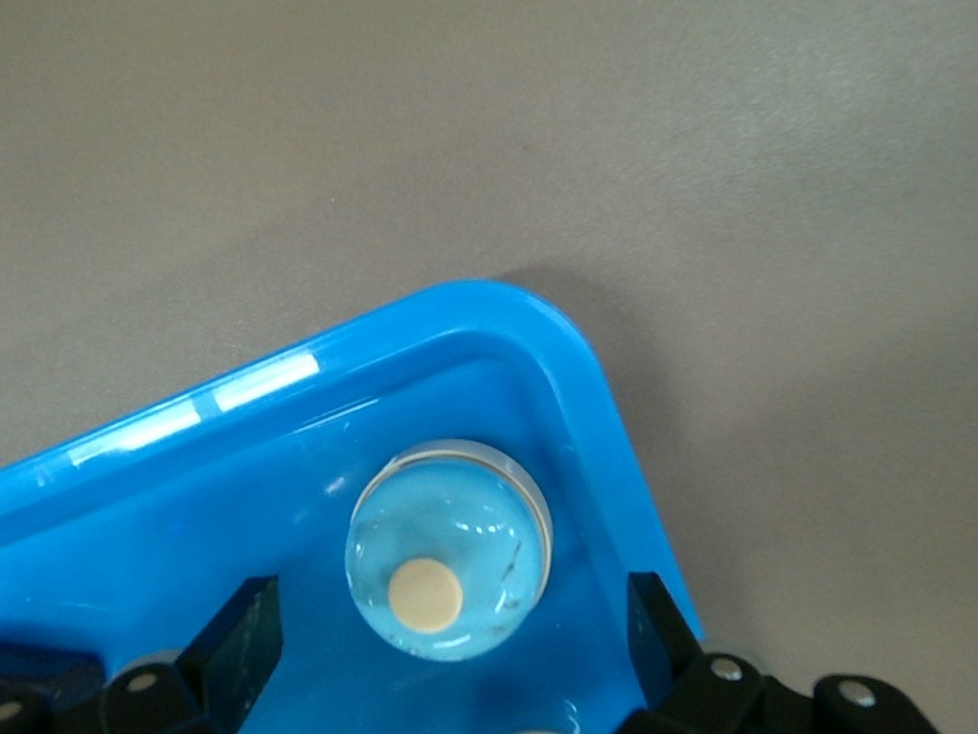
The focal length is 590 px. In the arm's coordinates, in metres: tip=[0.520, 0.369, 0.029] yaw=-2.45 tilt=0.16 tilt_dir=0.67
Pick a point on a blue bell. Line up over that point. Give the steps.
Blue bell: pixel (448, 549)
Spot straight below the gripper: (453, 584)
Error right in the image ≈ 0.002 m
Error up in the image ≈ 0.015 m
Image right, in the arm's axes = (cos(yaw), sin(yaw)) = (cos(-2.45), sin(-2.45)) = (-0.770, -0.638)
Image up, in the arm's axes = (-sin(yaw), cos(yaw)) = (0.638, -0.770)
Move = error right × image right + error up × image up = 0.002 × (-0.770, -0.638) + 0.015 × (0.638, -0.770) = (0.008, -0.013) m
New position = tip + move = (0.520, 0.369) + (0.008, -0.013) = (0.528, 0.356) m
Length of the move = √(0.008² + (-0.013)²) = 0.015 m
Already lined up (within 0.02 m)? 0.015 < 0.02, so yes
